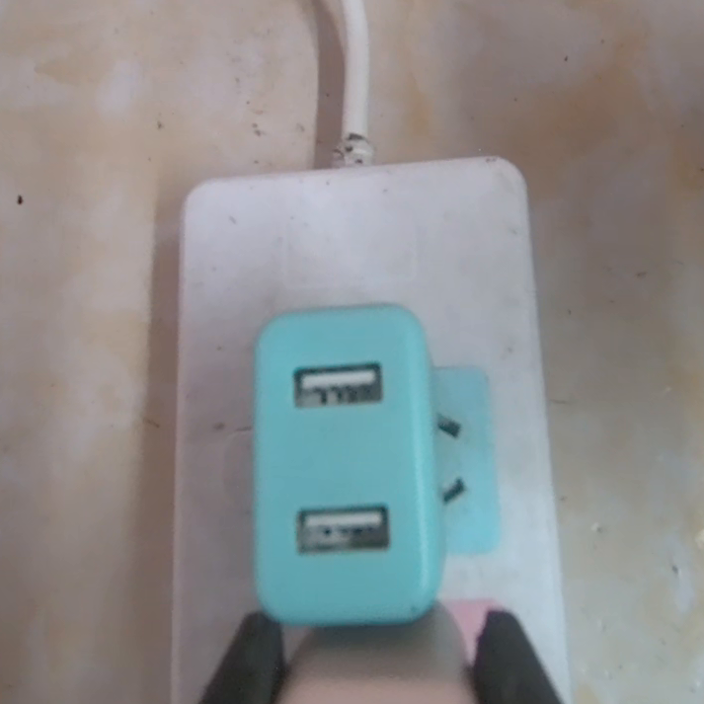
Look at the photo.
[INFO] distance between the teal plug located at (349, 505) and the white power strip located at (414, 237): 3 inches
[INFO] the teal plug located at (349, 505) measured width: 1 inch
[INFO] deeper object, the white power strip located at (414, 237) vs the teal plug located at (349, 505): the white power strip
